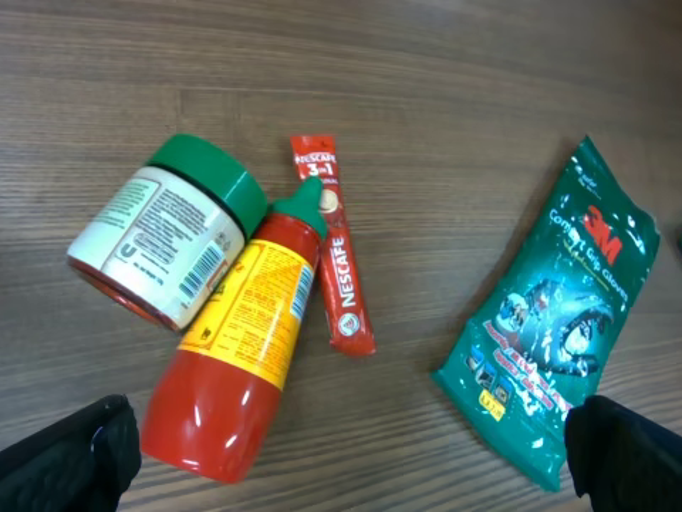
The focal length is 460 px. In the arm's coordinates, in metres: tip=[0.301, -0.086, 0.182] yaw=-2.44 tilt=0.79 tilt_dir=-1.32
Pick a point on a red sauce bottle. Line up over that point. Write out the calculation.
Red sauce bottle: pixel (213, 403)
Going straight down, the gripper lands at: (239, 391)
Offset right in the image ≈ -0.011 m
Offset up in the image ≈ -0.005 m
Image right, in the arm's axes = (cos(yaw), sin(yaw)) = (cos(-2.44), sin(-2.44)) = (-0.764, -0.645)
Image up, in the arm's axes = (-sin(yaw), cos(yaw)) = (0.645, -0.764)
Move = offset right * image right + offset up * image up = -0.011 * (-0.764, -0.645) + (-0.005) * (0.645, -0.764) = (0.005, 0.011) m
Target = tip + move = (0.301, -0.086) + (0.005, 0.011) = (0.306, -0.075) m
Distance to move = sqrt(0.005^2 + 0.011^2) = 0.012 m
Lined up before moving (within 0.02 m)? 0.012 < 0.02, so yes
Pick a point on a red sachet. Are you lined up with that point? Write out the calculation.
Red sachet: pixel (311, 147)
Going straight down, the gripper lands at: (239, 391)
Offset right in the image ≈ 0.046 m
Offset up in the image ≈ 0.159 m
Image right, in the arm's axes = (cos(yaw), sin(yaw)) = (cos(-2.44), sin(-2.44)) = (-0.764, -0.645)
Image up, in the arm's axes = (-sin(yaw), cos(yaw)) = (0.645, -0.764)
Move = offset right * image right + offset up * image up = 0.046 * (-0.764, -0.645) + 0.159 * (0.645, -0.764) = (0.067, -0.151) m
Target = tip + move = (0.301, -0.086) + (0.067, -0.151) = (0.368, -0.237) m
Distance to move = sqrt(0.067^2 + (-0.151)^2) = 0.165 m
Lined up (within 0.02 m)? 0.165 >= 0.02, so no
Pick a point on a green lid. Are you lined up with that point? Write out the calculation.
Green lid: pixel (189, 155)
Going straight down, the gripper lands at: (239, 391)
Offset right in the image ≈ -0.033 m
Offset up in the image ≈ 0.111 m
Image right, in the arm's axes = (cos(yaw), sin(yaw)) = (cos(-2.44), sin(-2.44)) = (-0.764, -0.645)
Image up, in the arm's axes = (-sin(yaw), cos(yaw)) = (0.645, -0.764)
Move = offset right * image right + offset up * image up = -0.033 * (-0.764, -0.645) + 0.111 * (0.645, -0.764) = (0.097, -0.064) m
Target = tip + move = (0.301, -0.086) + (0.097, -0.064) = (0.398, -0.150) m
Distance to move = sqrt(0.097^2 + (-0.064)^2) = 0.116 m
Lined up (within 0.02 m)? 0.116 >= 0.02, so no
